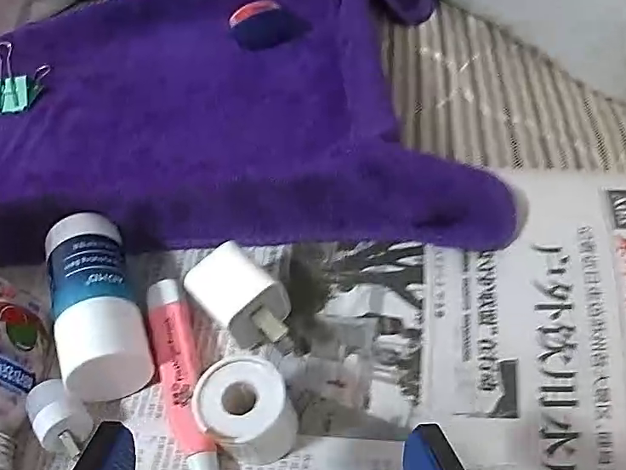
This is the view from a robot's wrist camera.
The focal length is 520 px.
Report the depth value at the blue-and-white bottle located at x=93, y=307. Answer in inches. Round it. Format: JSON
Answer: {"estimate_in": 7}
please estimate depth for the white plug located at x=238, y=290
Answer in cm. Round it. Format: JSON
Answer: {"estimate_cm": 19}
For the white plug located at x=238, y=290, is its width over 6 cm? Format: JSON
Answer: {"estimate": false}
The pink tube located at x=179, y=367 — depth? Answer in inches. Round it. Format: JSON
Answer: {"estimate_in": 8}
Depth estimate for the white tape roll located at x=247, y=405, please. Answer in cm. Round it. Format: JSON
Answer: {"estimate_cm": 17}
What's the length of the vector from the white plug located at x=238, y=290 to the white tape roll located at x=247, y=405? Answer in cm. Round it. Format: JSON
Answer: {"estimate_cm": 4}
